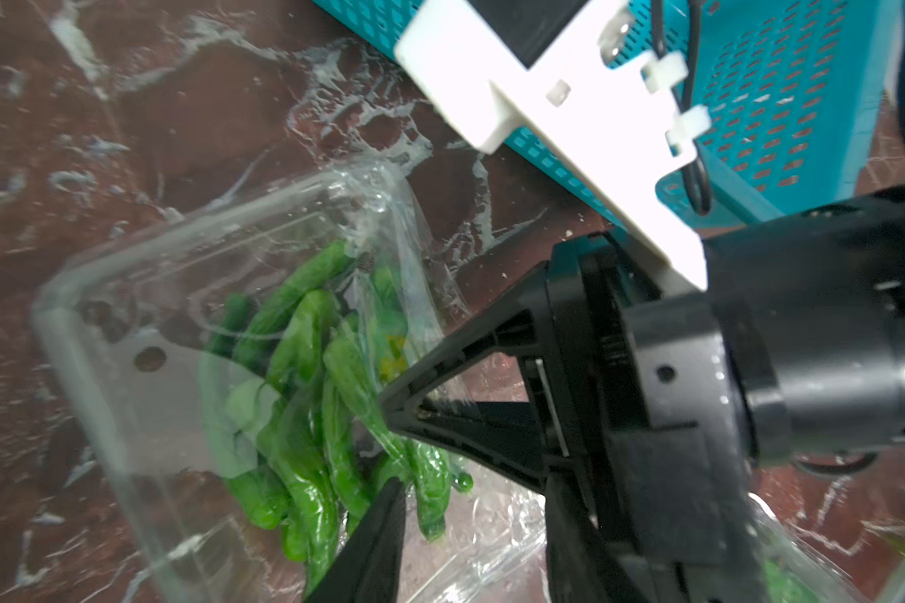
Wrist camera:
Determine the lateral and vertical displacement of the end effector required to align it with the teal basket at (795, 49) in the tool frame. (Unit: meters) To center the teal basket at (795, 49) on the tool axis, the gripper moves 0.21 meters to the right and 0.12 meters up.
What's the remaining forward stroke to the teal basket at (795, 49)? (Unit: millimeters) Along where the gripper points, the separation between its tips and the teal basket at (795, 49) is 199 millimeters.
